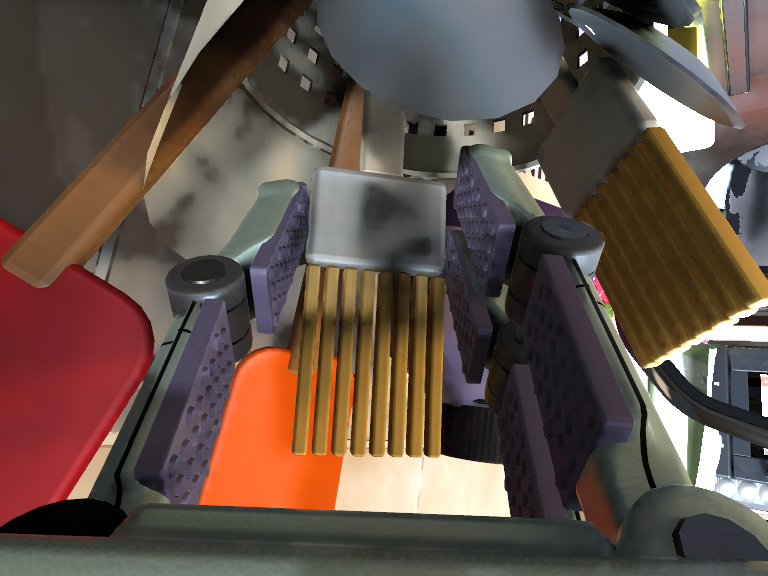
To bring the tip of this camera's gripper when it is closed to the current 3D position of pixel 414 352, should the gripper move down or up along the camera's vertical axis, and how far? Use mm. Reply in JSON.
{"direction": "down", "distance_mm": 32}

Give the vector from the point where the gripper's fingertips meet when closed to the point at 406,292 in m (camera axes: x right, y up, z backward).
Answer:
(0.008, -0.014, -0.018)

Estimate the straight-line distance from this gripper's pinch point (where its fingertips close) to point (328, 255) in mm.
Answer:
21

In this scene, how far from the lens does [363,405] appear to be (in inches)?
5.50

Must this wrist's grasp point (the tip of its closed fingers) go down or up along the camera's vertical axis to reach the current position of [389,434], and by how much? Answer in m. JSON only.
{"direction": "down", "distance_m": 0.056}

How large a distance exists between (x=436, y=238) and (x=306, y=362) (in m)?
0.055

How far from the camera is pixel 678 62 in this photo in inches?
3.58

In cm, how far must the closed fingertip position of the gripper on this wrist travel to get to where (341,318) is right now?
2.8

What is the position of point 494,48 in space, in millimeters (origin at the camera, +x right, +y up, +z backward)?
(15, 32, -64)

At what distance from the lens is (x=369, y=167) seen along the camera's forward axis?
153 mm

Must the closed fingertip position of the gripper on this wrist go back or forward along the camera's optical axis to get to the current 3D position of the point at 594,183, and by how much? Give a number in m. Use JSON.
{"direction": "forward", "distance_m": 0.024}

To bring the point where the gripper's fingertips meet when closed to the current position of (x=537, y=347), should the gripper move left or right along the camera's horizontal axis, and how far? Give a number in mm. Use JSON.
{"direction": "right", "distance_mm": 28}

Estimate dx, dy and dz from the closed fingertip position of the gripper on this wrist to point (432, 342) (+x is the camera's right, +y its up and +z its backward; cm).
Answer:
(1.6, -2.9, -1.8)

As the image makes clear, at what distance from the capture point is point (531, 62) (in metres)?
0.065

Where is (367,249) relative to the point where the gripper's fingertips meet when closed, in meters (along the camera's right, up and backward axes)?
(-0.004, 0.000, -0.017)

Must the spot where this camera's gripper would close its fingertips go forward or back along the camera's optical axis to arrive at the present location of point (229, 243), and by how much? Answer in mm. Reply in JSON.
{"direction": "back", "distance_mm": 21}

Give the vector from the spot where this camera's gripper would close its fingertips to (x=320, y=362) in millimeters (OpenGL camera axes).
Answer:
(-17, -34, -10)

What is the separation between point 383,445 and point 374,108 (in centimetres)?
10.5

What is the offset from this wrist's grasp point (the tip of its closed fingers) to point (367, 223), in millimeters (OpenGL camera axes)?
(-4, 8, -19)

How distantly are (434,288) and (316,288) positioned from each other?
3.7 cm
